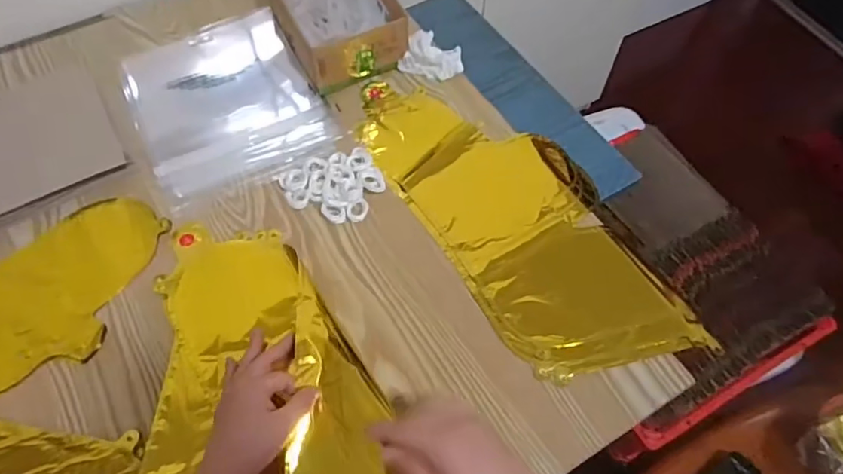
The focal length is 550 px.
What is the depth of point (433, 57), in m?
0.67
